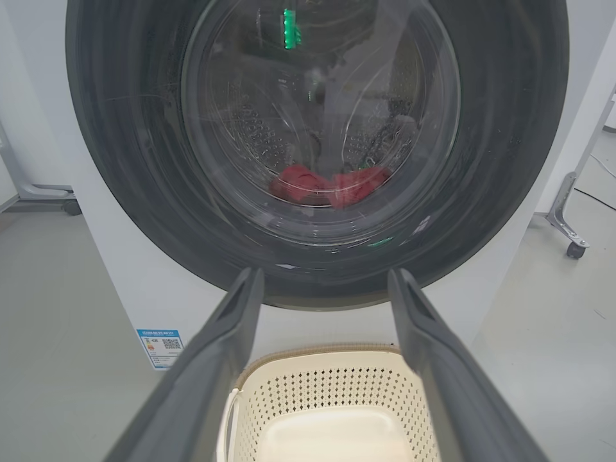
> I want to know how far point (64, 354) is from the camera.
58.4 centimeters
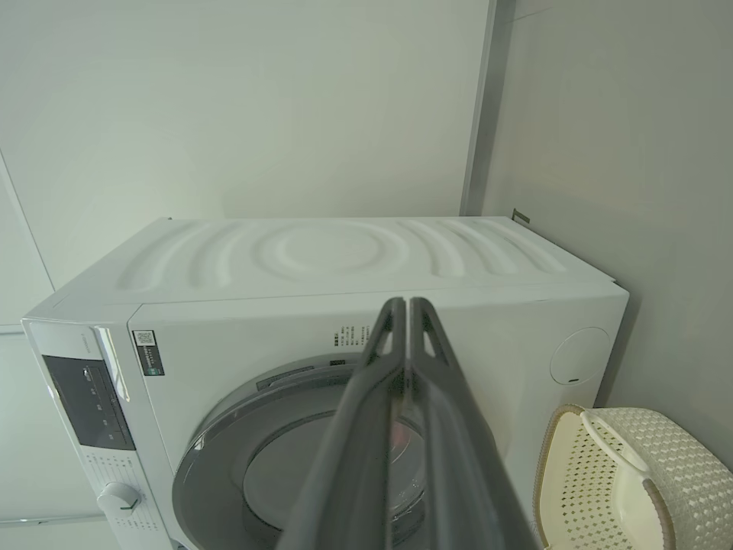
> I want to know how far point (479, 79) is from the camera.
85.9 centimeters
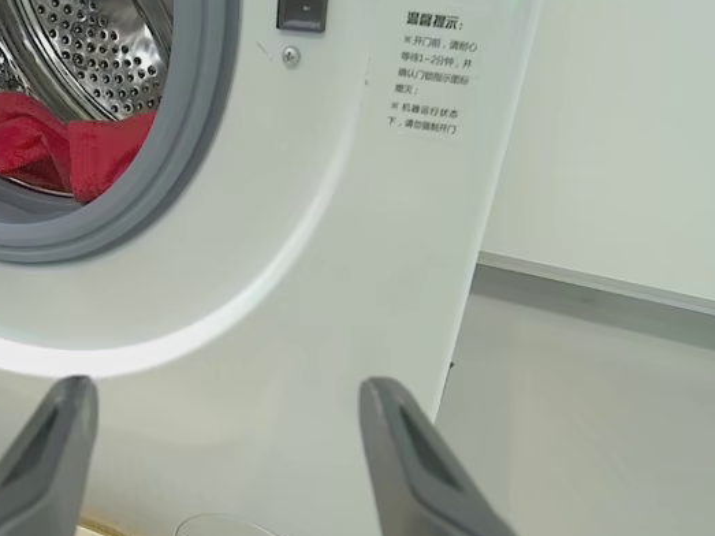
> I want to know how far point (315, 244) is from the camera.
32.5 centimeters
